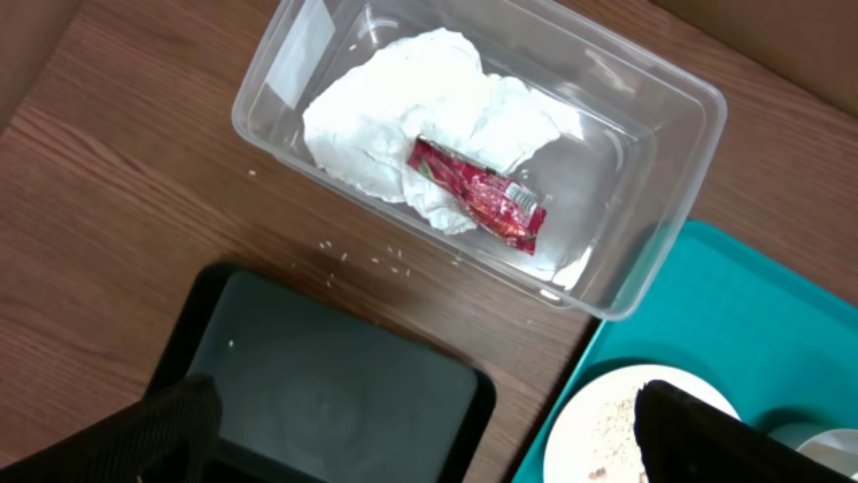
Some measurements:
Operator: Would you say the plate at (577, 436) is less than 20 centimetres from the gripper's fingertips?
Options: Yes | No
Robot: No
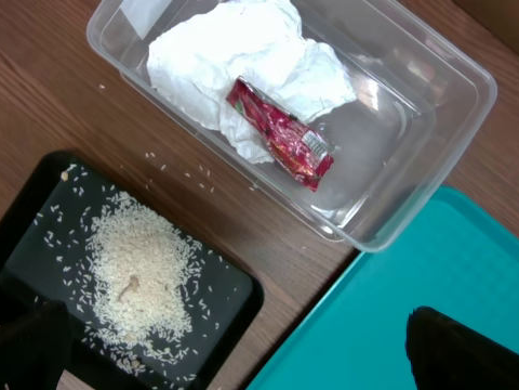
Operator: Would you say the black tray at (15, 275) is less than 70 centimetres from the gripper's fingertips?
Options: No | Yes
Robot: Yes
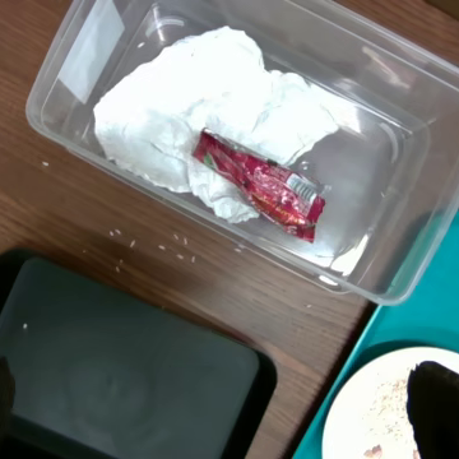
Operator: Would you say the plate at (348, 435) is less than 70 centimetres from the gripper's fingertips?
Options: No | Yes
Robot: Yes
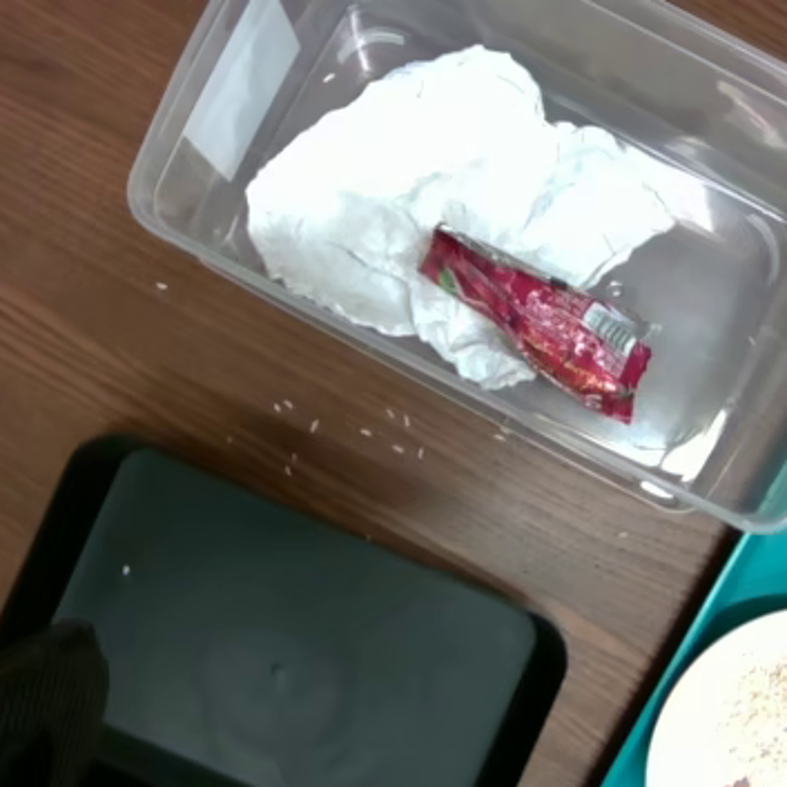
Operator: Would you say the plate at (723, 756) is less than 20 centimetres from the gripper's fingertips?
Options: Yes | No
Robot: No
